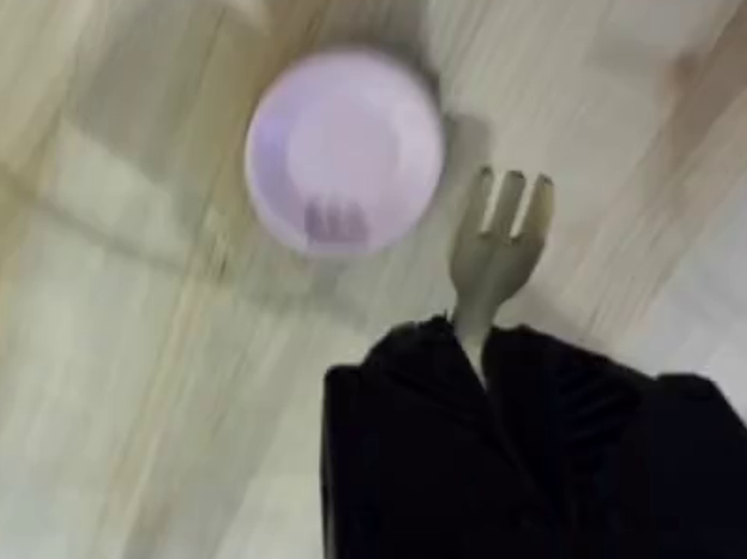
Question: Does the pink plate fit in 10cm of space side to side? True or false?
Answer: True

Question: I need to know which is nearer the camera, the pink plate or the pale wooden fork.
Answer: The pale wooden fork

